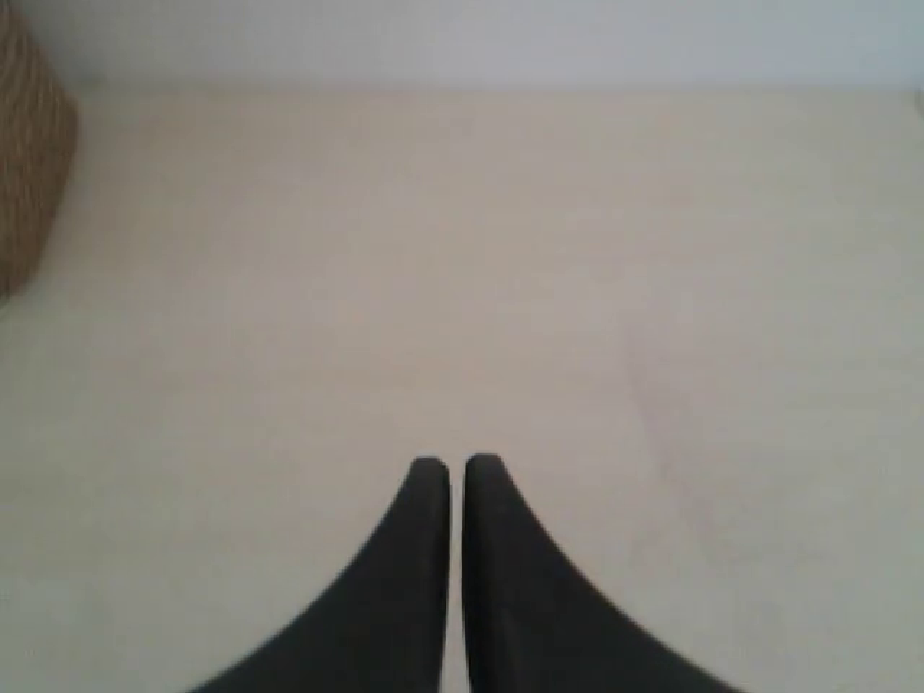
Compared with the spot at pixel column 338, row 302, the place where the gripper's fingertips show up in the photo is lower.
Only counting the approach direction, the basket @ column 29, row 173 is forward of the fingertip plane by 28.1 centimeters.
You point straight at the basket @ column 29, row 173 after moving 22.2 centimeters left and 1.1 centimeters up.
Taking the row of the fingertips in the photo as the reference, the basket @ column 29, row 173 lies above it.
